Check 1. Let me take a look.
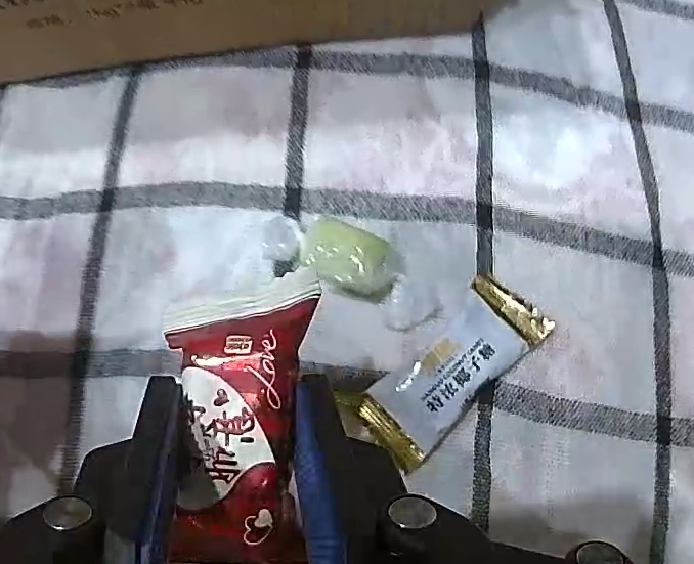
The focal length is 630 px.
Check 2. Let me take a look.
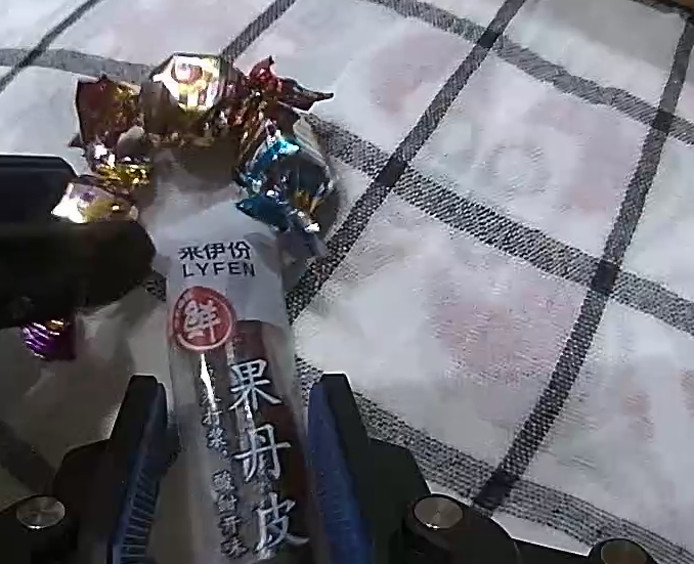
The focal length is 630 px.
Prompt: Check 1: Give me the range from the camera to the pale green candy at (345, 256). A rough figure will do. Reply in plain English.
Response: Somewhere near 180 millimetres.

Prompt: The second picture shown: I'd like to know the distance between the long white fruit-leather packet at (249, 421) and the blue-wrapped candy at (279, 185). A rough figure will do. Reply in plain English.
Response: About 51 millimetres.

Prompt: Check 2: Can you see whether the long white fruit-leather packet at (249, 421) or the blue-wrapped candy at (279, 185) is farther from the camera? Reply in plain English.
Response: The blue-wrapped candy lies farther out.

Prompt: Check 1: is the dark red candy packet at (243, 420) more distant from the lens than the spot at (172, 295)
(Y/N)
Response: N

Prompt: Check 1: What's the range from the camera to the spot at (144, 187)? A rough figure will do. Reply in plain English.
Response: Roughly 195 millimetres from the viewpoint.

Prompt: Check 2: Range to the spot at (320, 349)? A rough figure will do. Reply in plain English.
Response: Looks like 137 millimetres.

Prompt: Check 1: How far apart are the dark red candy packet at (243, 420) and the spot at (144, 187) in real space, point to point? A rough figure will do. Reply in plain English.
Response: About 111 millimetres.

